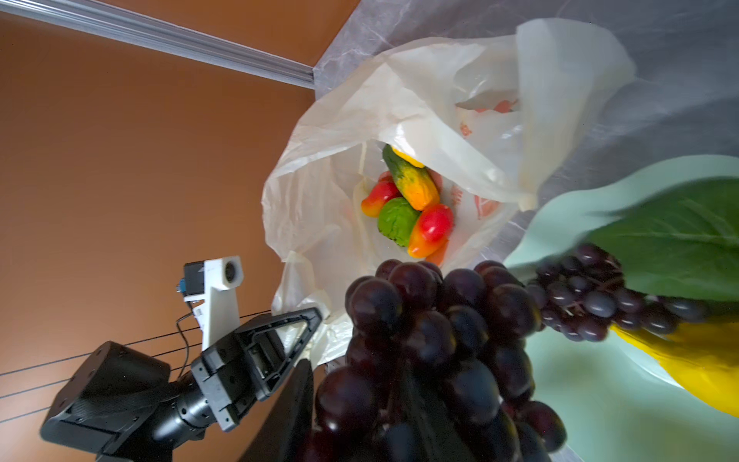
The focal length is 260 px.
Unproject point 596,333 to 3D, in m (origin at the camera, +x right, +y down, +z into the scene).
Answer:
(0.176, 0.077, 0.192)

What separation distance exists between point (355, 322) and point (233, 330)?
0.693 ft

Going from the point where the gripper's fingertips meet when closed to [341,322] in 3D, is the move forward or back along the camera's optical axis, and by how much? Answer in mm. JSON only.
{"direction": "forward", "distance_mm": 157}

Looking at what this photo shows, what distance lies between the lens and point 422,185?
1.218 ft

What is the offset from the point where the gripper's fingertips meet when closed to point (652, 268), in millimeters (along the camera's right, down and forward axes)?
(185, -24, 69)

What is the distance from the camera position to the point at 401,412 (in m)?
0.075

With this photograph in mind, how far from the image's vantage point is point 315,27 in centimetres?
62.9

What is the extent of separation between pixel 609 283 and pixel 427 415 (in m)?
0.221

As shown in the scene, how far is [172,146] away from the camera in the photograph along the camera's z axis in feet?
1.955

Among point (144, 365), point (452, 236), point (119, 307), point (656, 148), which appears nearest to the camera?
point (656, 148)

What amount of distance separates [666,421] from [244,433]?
76.2cm

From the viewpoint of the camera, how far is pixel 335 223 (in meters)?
0.359

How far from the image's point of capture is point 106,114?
1.766 feet

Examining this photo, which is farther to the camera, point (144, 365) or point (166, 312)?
point (166, 312)

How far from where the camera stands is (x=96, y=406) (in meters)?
0.209

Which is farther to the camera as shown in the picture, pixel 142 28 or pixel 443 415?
pixel 142 28

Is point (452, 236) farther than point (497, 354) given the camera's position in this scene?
Yes

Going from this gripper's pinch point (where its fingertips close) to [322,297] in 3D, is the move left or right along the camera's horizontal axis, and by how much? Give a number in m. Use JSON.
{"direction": "left", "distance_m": 0.037}

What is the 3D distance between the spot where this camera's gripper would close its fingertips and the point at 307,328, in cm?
17.0

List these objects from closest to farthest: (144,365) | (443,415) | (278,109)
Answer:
(443,415)
(144,365)
(278,109)

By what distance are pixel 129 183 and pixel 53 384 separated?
0.367 m

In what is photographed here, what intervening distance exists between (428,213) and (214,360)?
27.8cm

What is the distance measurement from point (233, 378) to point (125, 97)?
25.10 inches

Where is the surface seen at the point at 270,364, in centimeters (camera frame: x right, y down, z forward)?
(-8.6, 12.5, 24.8)

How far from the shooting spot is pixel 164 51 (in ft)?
1.966

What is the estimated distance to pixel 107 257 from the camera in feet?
1.714

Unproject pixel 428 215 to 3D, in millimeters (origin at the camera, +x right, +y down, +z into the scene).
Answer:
(90, -10, 345)
